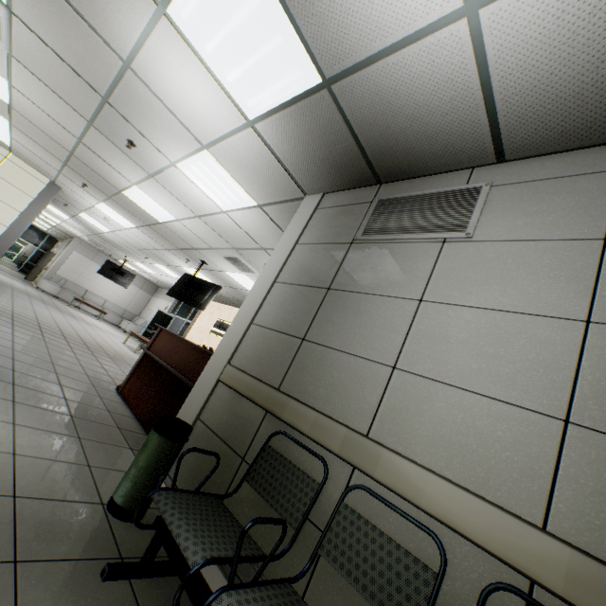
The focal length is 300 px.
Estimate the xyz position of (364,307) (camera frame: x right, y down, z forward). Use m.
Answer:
(0.45, 0.03, 2.26)

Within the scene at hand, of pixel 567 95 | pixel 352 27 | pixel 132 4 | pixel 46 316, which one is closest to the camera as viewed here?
pixel 567 95

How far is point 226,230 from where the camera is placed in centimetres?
572

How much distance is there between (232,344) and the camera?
9.64 ft

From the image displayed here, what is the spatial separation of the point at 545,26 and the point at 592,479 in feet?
6.76

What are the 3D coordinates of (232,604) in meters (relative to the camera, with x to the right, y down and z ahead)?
(-0.25, 1.08, 1.08)

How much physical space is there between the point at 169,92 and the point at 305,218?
6.16 feet

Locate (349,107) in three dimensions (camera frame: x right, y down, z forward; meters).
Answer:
(0.36, -1.51, 2.35)

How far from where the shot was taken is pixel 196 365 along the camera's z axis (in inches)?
150

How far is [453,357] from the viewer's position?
1695 mm

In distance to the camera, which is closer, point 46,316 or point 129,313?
point 46,316

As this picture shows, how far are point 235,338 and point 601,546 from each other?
2.60m

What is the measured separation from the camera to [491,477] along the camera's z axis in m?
1.33

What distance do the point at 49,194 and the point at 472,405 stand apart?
11.1m

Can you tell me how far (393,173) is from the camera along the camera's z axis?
8.91 feet

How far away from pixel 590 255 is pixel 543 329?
476 millimetres

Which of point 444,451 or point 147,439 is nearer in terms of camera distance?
point 444,451

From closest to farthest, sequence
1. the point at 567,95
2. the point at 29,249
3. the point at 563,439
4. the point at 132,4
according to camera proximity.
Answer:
the point at 563,439, the point at 567,95, the point at 132,4, the point at 29,249

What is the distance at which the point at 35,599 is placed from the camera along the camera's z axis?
1.25 m

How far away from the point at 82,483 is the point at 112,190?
21.5ft

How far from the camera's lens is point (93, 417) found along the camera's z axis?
11.1ft

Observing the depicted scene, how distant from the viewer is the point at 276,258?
3.28m

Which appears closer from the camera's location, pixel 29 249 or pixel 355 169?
pixel 355 169
